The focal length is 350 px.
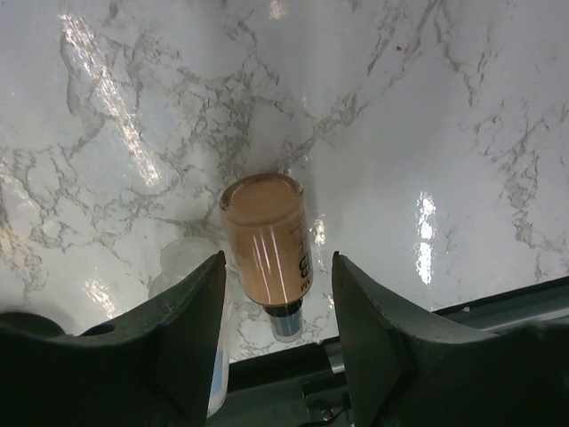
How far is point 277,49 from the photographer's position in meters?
0.132

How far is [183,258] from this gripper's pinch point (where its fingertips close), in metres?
0.051

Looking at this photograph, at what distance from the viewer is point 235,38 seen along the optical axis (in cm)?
12.8

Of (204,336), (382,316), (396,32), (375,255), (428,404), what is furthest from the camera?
(375,255)

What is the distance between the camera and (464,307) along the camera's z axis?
24.8cm

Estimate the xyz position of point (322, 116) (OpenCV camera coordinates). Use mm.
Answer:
(17, -42, 150)

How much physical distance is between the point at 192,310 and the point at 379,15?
123mm

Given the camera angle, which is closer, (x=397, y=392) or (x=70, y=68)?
(x=397, y=392)

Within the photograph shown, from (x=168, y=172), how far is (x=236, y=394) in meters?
0.195

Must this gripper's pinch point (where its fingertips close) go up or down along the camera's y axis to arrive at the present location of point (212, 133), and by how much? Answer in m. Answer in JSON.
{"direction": "up", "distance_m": 0.055}

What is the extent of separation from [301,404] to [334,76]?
0.842 ft

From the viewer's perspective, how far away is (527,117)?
0.164 m

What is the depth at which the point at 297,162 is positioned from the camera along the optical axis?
0.161 m

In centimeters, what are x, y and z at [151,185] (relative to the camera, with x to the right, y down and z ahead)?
(-5.9, -1.3, 15.7)

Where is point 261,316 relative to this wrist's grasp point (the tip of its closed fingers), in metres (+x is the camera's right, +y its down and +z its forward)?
(-0.011, 0.044, 0.071)

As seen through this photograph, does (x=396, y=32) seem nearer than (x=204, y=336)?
No

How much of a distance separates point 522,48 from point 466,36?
0.090 ft

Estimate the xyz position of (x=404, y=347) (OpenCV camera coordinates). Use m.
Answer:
(0.022, 0.024, 0.063)

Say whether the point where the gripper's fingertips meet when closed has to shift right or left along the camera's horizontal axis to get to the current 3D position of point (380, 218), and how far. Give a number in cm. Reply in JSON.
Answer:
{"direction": "right", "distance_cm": 5.4}

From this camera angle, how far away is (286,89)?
5.55 inches

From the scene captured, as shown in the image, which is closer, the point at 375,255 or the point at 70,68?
the point at 70,68

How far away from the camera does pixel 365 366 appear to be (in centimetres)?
9.1

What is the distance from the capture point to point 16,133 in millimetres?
136

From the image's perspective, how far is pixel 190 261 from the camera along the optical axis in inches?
6.62

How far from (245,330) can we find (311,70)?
164 mm

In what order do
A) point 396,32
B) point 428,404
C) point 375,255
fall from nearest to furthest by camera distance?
point 428,404, point 396,32, point 375,255
